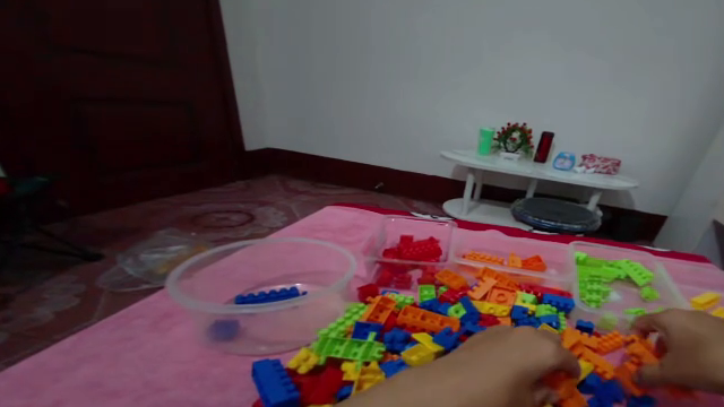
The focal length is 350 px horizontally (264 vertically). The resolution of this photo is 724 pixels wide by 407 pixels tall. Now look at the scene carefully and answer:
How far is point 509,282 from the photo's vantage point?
40.6 centimetres

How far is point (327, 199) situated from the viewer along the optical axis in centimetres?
246.3

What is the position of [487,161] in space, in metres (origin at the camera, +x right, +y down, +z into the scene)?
(0.647, -0.312, 1.805)

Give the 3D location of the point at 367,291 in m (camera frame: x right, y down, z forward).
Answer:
(0.006, 0.137, 0.426)

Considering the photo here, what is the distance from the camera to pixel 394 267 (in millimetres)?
487

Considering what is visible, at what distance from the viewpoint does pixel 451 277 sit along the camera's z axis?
0.416m

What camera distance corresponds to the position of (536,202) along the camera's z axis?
1.166m

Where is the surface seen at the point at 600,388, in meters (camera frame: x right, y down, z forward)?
(0.210, 0.230, 0.251)

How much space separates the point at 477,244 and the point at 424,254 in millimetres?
136

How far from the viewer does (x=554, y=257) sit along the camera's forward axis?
52.0 cm

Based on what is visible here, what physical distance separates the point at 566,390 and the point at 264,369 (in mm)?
247

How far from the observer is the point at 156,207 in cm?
247.1

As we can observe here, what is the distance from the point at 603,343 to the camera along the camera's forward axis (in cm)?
30.4

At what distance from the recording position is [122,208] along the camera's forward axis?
95.69 inches
